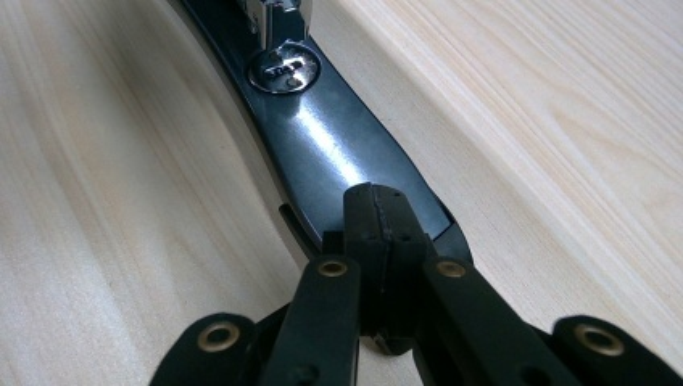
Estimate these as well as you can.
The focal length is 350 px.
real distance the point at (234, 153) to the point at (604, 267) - 0.156 metres
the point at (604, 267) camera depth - 0.143 metres
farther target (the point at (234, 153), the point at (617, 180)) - the point at (617, 180)
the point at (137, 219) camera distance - 0.118 metres
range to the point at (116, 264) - 0.111 metres
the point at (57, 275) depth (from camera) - 0.107 metres
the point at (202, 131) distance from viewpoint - 0.135 metres
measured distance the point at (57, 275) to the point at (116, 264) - 0.017 metres
